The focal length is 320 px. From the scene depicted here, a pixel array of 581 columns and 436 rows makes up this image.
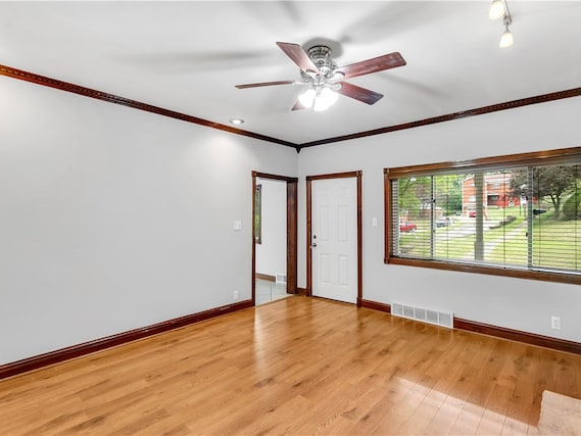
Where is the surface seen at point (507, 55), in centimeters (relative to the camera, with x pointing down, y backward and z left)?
(-126, -252, -169)

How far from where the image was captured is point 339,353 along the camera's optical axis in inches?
124

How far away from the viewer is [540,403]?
234cm

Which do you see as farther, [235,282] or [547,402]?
[235,282]

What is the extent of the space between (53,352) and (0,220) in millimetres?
1255

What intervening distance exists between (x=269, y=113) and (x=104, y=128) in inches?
69.7

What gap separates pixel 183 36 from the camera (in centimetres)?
221

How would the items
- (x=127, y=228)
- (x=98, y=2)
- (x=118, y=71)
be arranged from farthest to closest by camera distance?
(x=127, y=228), (x=118, y=71), (x=98, y=2)

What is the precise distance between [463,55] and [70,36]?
2.88 m

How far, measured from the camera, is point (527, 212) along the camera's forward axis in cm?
351

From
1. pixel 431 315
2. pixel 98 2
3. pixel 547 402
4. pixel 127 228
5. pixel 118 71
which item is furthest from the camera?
pixel 431 315

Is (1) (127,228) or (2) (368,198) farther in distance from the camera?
(2) (368,198)

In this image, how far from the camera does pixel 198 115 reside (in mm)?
3914

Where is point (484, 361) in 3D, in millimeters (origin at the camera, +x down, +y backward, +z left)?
(1338, -3008, -1801)

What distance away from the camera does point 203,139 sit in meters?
4.11

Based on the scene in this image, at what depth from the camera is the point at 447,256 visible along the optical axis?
4.08m

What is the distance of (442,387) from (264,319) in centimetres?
224

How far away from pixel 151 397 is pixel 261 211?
451 cm

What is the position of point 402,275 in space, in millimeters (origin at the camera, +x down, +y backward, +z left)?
(767, -4321, -1504)

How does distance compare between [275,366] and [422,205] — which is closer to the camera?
[275,366]

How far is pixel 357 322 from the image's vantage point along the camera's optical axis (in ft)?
13.4

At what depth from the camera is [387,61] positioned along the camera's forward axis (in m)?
2.01

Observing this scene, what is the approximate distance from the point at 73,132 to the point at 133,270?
1.49 meters
